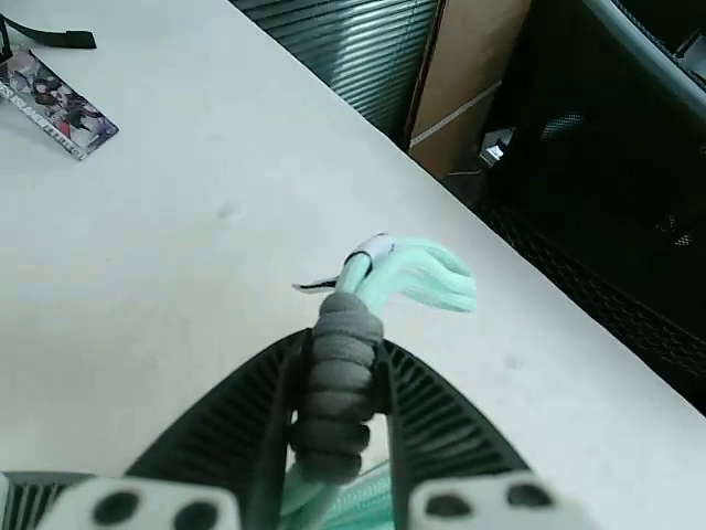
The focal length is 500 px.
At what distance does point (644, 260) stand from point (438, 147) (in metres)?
0.88

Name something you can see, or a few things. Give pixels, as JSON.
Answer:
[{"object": "grey pull cord", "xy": [337, 375]}]

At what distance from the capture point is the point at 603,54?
430mm

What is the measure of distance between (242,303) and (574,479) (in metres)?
0.29

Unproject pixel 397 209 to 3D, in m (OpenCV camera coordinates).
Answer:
(0.033, -0.055, 0.482)

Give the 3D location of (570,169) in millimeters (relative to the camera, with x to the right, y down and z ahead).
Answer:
(243, -112, 585)

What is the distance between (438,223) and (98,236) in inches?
11.66

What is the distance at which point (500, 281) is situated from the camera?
464 mm

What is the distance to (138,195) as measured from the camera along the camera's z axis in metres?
0.42

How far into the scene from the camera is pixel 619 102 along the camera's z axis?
0.46 meters

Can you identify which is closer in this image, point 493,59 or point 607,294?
point 607,294

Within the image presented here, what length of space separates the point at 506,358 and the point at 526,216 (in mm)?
300

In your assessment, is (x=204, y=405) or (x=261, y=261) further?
(x=261, y=261)

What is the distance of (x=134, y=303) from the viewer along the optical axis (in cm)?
37.0

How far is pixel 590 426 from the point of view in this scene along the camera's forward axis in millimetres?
404

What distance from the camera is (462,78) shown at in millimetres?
1219

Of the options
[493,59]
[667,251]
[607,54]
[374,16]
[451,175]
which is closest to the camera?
[607,54]

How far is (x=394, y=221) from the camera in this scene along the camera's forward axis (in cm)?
47.2
